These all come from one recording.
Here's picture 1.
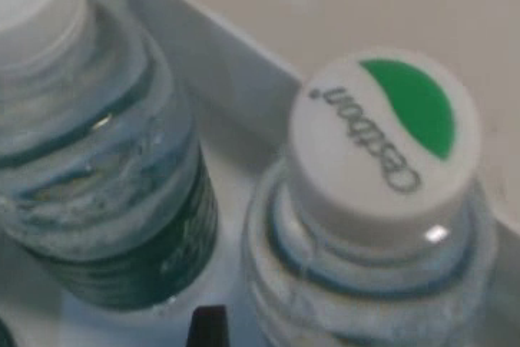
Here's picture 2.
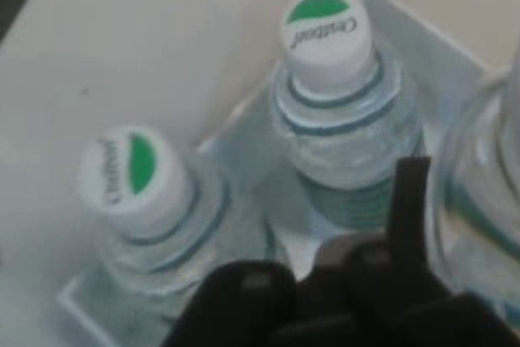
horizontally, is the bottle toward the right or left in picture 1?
left

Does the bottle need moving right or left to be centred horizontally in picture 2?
left

